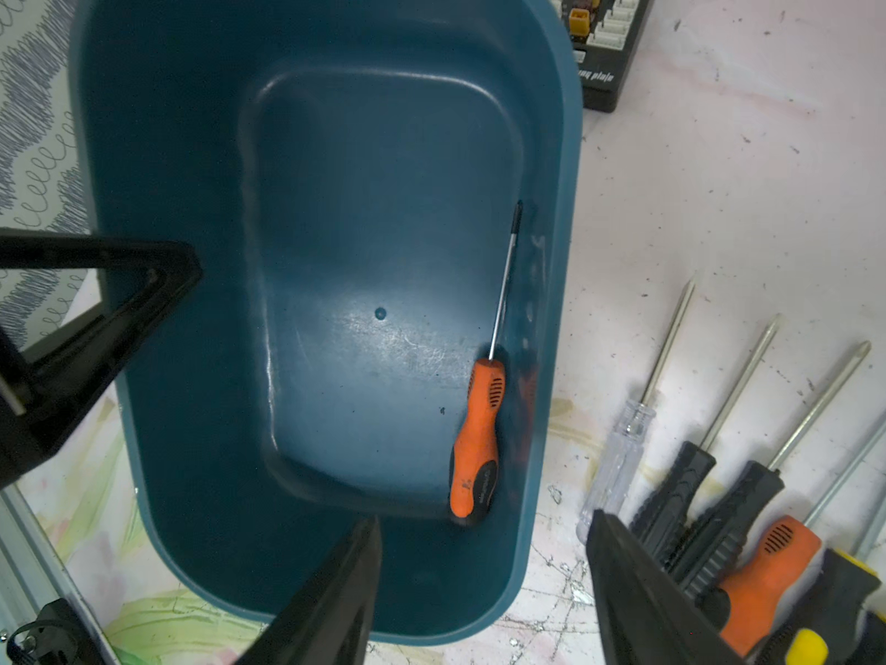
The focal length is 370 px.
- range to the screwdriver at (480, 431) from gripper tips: 94 millimeters
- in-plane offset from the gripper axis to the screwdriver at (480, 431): left by 1 millimeter, then down by 40 millimeters
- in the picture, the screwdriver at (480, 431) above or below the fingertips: above
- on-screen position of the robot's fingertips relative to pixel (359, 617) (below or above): above
